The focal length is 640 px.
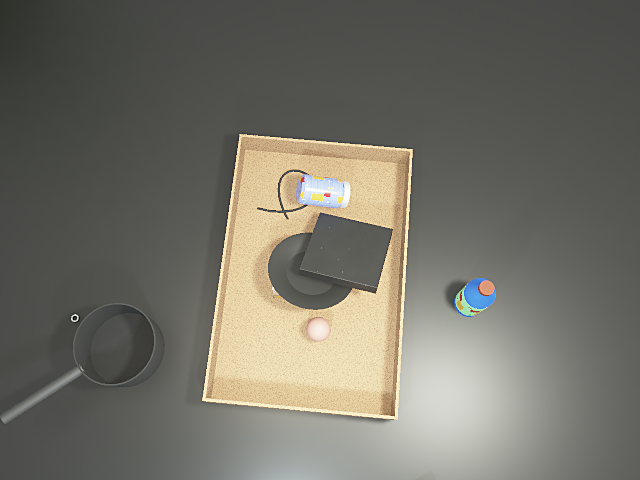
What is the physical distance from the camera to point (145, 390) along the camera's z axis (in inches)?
54.43

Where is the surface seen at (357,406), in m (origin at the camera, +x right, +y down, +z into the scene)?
(0.081, 0.358, 1.373)

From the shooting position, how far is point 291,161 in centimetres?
153.3

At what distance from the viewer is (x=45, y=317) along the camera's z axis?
142.6cm

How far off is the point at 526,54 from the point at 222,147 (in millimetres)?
804

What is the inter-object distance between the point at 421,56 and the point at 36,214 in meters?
1.01

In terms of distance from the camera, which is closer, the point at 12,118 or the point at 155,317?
the point at 155,317

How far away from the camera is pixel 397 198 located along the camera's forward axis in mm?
1508

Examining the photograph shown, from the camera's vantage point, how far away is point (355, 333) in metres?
1.42

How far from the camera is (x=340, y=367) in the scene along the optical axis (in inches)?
54.97

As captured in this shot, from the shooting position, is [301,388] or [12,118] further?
[12,118]

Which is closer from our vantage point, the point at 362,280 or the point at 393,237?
the point at 362,280

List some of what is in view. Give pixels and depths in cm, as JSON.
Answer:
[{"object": "ball", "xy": [318, 329], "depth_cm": 136.6}, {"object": "jar", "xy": [322, 191], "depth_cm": 142.8}]

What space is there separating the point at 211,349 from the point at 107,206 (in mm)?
444

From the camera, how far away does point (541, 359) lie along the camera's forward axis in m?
1.41

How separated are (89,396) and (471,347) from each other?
84.0 cm

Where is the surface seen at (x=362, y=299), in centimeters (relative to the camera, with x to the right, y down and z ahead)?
(9.6, 13.4, 143.9)

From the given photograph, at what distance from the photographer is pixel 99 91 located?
1.58 meters
